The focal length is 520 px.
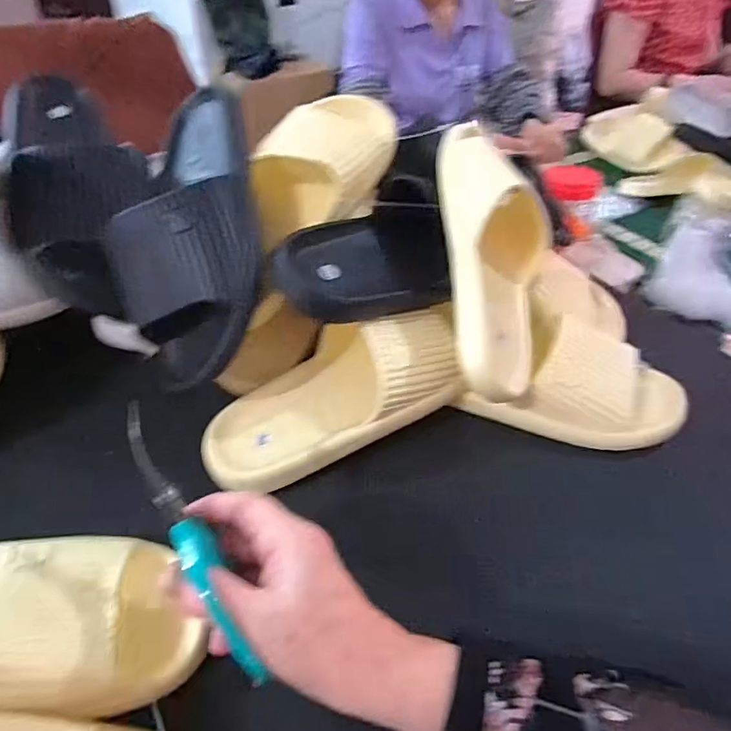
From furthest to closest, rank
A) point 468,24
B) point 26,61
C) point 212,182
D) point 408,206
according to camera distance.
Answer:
1. point 468,24
2. point 26,61
3. point 408,206
4. point 212,182

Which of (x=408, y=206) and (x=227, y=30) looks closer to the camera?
(x=408, y=206)

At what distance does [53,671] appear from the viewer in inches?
10.12

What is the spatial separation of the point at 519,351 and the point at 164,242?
0.944ft

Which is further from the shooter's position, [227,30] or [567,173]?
[227,30]

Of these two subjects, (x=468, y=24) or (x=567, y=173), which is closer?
(x=567, y=173)

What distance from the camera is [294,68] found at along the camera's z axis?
250.0 centimetres

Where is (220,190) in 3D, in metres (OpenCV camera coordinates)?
(-0.111, -0.134, 0.396)

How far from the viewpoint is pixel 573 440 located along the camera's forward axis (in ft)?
1.397

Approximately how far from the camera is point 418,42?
3.833 ft

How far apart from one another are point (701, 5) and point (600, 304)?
74.97 inches

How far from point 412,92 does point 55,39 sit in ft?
2.564

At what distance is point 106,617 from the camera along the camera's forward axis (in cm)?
28.7

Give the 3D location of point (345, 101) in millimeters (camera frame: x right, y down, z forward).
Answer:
(-19, -241, 473)

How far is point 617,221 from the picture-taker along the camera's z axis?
1.005 m

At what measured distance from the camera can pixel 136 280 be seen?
38.8cm

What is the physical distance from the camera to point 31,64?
110.3cm

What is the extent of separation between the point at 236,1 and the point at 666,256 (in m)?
2.370

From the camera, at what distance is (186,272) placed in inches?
14.76

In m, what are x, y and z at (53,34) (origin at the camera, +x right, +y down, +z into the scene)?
(-0.670, -0.710, 1.111)

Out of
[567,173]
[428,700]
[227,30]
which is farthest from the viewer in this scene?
[227,30]

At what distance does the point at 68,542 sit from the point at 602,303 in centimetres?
50.8

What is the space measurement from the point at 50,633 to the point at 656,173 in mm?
1223
